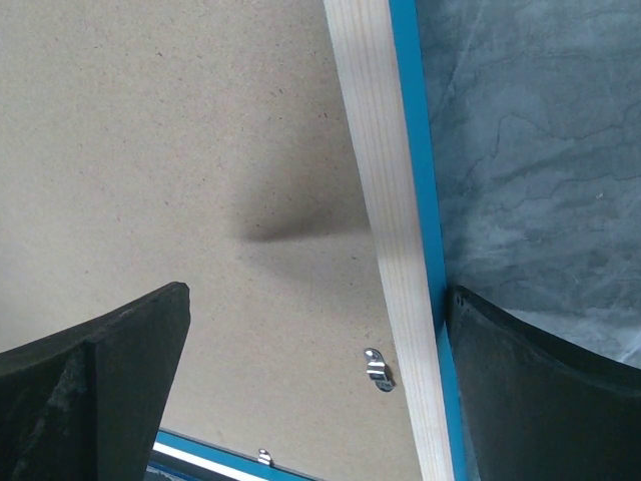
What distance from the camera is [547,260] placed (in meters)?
0.128

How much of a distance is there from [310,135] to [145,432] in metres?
0.096

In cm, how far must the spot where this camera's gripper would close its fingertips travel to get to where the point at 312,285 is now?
2.1

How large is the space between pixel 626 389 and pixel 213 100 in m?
0.131

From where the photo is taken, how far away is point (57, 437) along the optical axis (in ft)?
0.262

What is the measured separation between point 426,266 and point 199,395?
18.7 cm

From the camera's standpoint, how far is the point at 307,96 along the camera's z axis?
5.02 inches

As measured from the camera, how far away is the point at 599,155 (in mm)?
106

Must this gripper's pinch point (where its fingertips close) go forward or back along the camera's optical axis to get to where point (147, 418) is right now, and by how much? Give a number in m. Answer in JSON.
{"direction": "back", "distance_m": 0.032}

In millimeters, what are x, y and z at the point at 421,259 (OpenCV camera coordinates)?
(30, 5, 127)

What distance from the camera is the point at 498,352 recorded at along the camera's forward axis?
0.326 ft

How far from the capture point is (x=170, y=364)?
5.25 inches

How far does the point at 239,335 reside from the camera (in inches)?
8.23

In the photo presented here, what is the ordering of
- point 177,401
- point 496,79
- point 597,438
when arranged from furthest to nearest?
point 177,401 → point 496,79 → point 597,438

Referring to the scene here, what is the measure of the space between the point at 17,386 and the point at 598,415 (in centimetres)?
8.9

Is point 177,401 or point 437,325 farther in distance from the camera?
point 177,401

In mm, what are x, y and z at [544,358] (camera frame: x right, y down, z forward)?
(43, 22, 81)

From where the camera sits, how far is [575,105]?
4.02 inches

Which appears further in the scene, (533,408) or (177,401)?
(177,401)

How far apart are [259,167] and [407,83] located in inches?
2.43

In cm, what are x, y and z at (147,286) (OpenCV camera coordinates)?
(-8.5, 2.2, 21.7)

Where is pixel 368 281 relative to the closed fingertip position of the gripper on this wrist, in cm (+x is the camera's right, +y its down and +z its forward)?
(1.9, -0.3, 0.9)

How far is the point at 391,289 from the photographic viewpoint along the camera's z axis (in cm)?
13.7

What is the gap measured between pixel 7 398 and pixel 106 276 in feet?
0.562

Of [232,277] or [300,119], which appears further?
[232,277]

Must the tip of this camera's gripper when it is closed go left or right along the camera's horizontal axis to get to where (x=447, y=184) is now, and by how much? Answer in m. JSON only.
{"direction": "right", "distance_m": 0.040}

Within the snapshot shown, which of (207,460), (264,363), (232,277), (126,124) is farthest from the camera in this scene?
(207,460)
